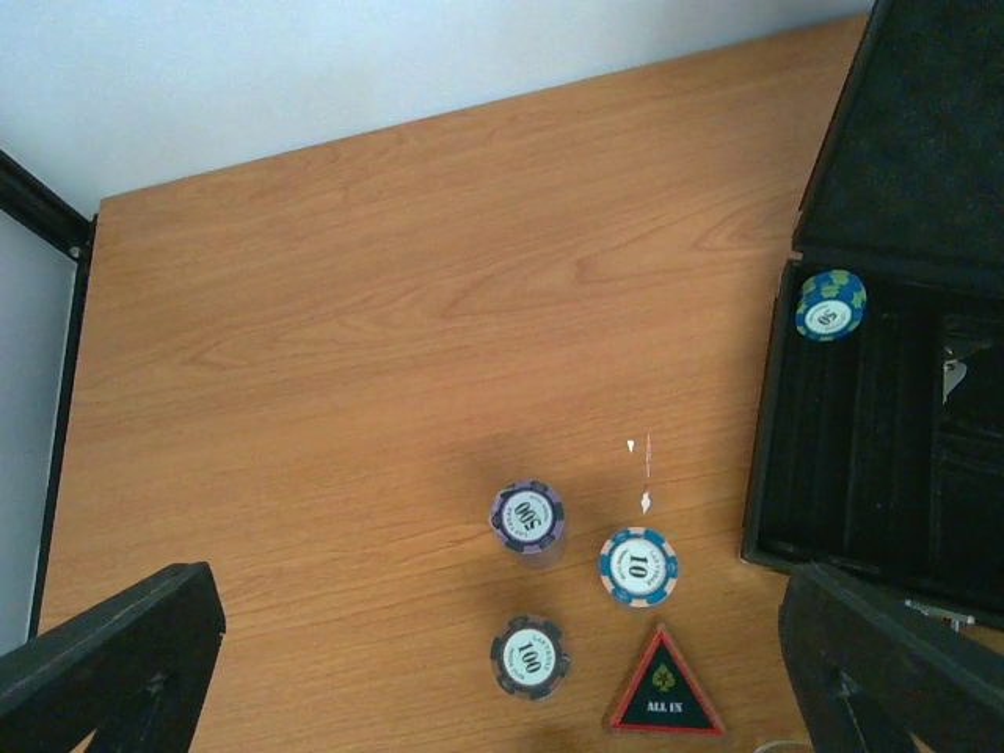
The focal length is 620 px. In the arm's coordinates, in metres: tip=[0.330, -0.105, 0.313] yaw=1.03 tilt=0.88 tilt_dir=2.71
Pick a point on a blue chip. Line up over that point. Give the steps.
Blue chip: pixel (835, 297)
Spot straight below the gripper: (561, 644)
Offset right in the image ≈ 0.181 m
Offset up in the image ≈ 0.203 m
Image right, in the arm's axes = (cos(yaw), sin(yaw)) = (cos(1.03), sin(1.03)) = (0.515, 0.857)
Image up, in the arm's axes = (-sin(yaw), cos(yaw)) = (-0.857, 0.515)
Move = offset right × image right + offset up × image up = 0.181 × (0.515, 0.857) + 0.203 × (-0.857, 0.515) = (-0.081, 0.260) m
Target = tip + move = (0.330, -0.105) + (-0.081, 0.260) = (0.249, 0.155) m
Distance to move = √((-0.081)² + 0.260²) = 0.272 m
Already lined up (within 0.02 m)? 0.272 ≥ 0.02, so no
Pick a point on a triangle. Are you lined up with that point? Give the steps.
Triangle: pixel (664, 698)
Spot straight below the gripper: (561, 644)
Offset right in the image ≈ 0.055 m
Offset up in the image ≈ -0.027 m
Image right, in the arm's axes = (cos(yaw), sin(yaw)) = (cos(1.03), sin(1.03)) = (0.515, 0.857)
Image up, in the arm's axes = (-sin(yaw), cos(yaw)) = (-0.857, 0.515)
Move = offset right × image right + offset up × image up = 0.055 × (0.515, 0.857) + (-0.027) × (-0.857, 0.515) = (0.051, 0.033) m
Target = tip + move = (0.330, -0.105) + (0.051, 0.033) = (0.381, -0.072) m
Distance to move = √(0.051² + 0.033²) = 0.061 m
Lined up (within 0.02 m)? 0.061 ≥ 0.02, so no
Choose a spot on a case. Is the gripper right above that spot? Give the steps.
Case: pixel (876, 477)
Spot straight below the gripper: (561, 644)
Offset right in the image ≈ 0.190 m
Offset up in the image ≈ 0.092 m
Image right, in the arm's axes = (cos(yaw), sin(yaw)) = (cos(1.03), sin(1.03)) = (0.515, 0.857)
Image up, in the arm's axes = (-sin(yaw), cos(yaw)) = (-0.857, 0.515)
Move = offset right × image right + offset up × image up = 0.190 × (0.515, 0.857) + 0.092 × (-0.857, 0.515) = (0.019, 0.210) m
Target = tip + move = (0.330, -0.105) + (0.019, 0.210) = (0.349, 0.105) m
Distance to move = √(0.019² + 0.210²) = 0.211 m
Lined up (within 0.02 m)? 0.211 ≥ 0.02, so no
